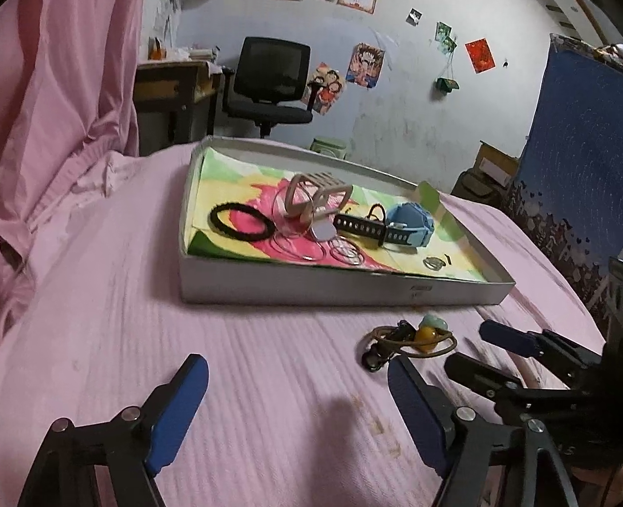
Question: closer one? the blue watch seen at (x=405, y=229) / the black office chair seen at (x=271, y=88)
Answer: The blue watch is closer.

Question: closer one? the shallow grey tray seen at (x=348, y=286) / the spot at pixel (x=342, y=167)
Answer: The shallow grey tray seen at (x=348, y=286) is closer.

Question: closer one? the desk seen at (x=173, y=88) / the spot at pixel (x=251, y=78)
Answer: The desk seen at (x=173, y=88) is closer.

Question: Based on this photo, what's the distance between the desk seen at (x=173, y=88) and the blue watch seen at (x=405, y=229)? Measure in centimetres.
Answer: Approximately 84.8 centimetres.

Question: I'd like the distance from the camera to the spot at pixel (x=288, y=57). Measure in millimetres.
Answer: Looks like 1443 millimetres.

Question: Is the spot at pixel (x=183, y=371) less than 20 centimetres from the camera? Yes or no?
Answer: yes

